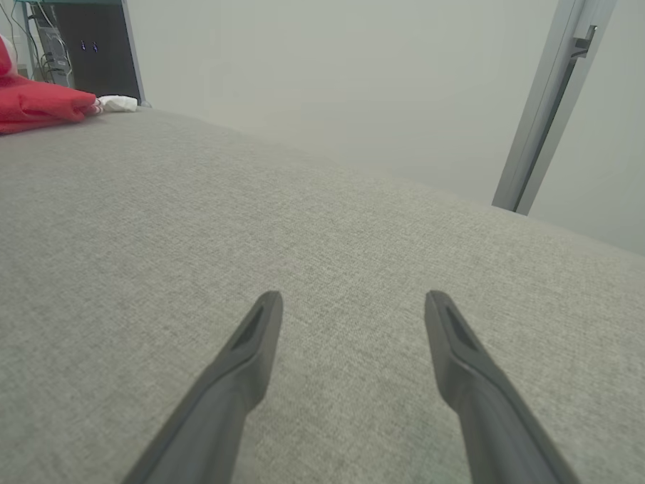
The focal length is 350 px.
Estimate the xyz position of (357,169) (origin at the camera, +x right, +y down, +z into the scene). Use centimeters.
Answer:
(3.2, -6.5, 32.3)

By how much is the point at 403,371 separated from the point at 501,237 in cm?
13.7

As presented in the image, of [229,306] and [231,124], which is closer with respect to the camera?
[229,306]

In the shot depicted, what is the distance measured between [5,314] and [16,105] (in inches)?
11.09

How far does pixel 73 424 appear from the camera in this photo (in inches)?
3.90

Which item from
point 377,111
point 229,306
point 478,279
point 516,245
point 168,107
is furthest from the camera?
point 168,107

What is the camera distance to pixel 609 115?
43.1cm

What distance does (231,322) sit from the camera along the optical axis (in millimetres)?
133

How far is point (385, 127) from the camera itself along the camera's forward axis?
0.643 metres

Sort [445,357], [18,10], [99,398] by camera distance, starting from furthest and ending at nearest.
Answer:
[18,10], [99,398], [445,357]

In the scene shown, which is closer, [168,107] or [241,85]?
[241,85]

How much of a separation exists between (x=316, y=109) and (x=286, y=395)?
0.680 metres

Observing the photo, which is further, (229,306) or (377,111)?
(377,111)

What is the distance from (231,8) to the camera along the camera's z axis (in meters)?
0.734

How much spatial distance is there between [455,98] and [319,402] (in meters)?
0.567

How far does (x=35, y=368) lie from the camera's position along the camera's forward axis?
0.115 metres

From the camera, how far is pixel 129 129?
14.64 inches

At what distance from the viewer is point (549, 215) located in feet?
1.692

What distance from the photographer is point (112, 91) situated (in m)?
1.853

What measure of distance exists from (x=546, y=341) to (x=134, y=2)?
1.101 m

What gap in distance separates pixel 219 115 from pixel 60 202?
724 millimetres

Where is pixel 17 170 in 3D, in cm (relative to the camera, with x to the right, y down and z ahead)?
(-20.6, -4.8, 25.1)

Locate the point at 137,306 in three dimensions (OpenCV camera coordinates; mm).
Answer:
(-71, 25, 139)
